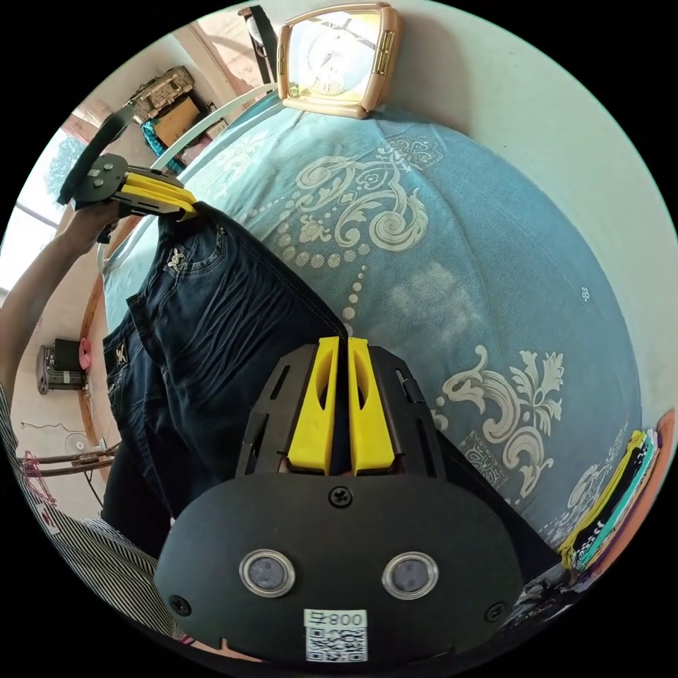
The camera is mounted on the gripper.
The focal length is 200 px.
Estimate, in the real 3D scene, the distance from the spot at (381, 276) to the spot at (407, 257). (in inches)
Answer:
1.6 inches
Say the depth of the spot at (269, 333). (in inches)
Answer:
9.1 inches
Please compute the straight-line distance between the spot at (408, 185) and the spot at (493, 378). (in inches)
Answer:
11.2 inches
